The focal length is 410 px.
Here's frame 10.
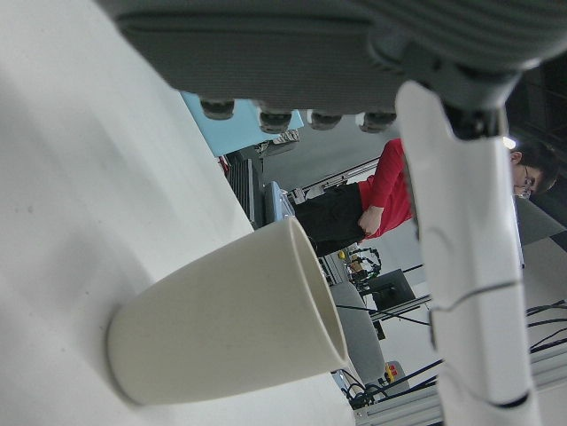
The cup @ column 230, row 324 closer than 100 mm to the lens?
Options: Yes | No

No

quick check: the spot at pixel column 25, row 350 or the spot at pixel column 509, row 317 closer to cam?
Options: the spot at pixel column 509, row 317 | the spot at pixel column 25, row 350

the spot at pixel column 509, row 317

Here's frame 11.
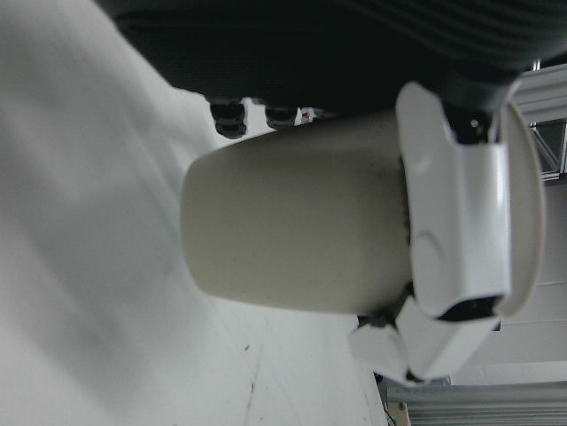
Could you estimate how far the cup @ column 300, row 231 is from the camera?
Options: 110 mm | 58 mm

110 mm

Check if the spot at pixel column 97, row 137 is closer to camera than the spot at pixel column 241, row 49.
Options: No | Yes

No

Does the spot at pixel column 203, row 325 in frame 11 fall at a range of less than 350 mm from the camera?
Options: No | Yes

Yes

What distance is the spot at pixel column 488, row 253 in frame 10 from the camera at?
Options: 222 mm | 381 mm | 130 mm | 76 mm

76 mm

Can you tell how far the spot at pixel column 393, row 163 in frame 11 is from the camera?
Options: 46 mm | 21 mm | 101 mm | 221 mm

101 mm

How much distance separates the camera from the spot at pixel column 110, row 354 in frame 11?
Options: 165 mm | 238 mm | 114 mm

165 mm

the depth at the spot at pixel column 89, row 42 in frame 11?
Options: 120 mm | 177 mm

177 mm

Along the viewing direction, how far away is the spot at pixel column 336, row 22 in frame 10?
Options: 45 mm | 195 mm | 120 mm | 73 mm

73 mm

